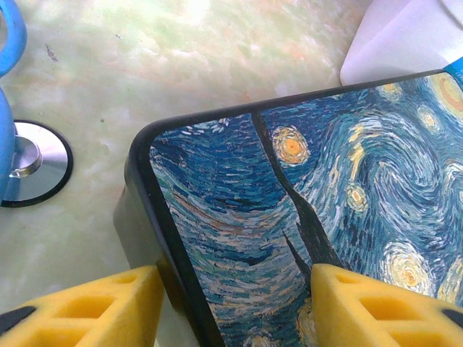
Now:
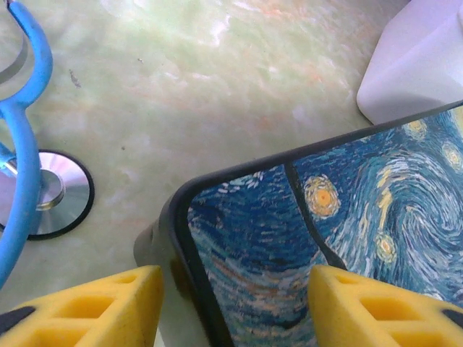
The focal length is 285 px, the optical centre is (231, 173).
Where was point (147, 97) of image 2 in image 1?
[126, 72]
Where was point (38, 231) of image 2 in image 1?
[15, 198]
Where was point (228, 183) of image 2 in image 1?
[193, 126]
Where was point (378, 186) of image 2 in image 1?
[350, 140]
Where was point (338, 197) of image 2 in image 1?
[308, 148]
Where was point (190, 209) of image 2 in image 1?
[152, 147]
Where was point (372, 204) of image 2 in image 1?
[343, 156]
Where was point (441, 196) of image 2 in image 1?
[415, 154]
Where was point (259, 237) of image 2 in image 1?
[224, 178]
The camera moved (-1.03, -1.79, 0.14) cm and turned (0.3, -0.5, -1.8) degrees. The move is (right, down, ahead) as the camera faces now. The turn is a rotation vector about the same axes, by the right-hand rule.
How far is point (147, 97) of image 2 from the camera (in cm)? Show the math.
Same point in image 1: (126, 72)
Lens distortion: small
Corrected for the turn = (126, 72) rotated by (-0.3, 0.5, 1.8) degrees = (132, 71)
Parallax in y = 71 - 97 = -26 px
Pixels from centre = 71 - 173 = -102 px
Depth = (focal length * move down - pixels from centre * move ahead) / parallax = (285 * (-1.79) - (-102) * 0.14) / (-26) = (-510.15 - (-14.28)) / (-26) = -495.87 / (-26) = 19.1 cm
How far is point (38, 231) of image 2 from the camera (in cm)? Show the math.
Same point in image 1: (15, 198)
Lens distortion: small
Corrected for the turn = (15, 198) rotated by (-0.3, 0.5, 1.8) degrees = (18, 193)
Parallax in y = 193 - 231 = -38 px
Pixels from centre = 193 - 173 = 20 px
Depth = (focal length * move down - pixels from centre * move ahead) / parallax = (285 * (-1.79) - 20 * 0.14) / (-38) = (-510.15 - 2.8) / (-38) = -512.95 / (-38) = 13.5 cm
